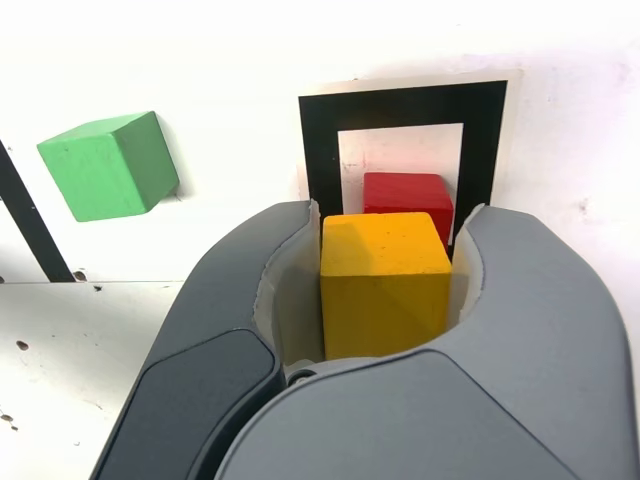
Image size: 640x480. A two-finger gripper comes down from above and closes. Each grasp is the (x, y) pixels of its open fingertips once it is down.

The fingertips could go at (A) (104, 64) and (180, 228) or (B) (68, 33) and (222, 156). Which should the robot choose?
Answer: A

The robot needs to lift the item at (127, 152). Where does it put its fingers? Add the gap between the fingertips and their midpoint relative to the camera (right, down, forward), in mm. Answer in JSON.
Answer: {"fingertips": [[51, 103], [191, 211]], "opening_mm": 85, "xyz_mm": [-101, -42, 204]}

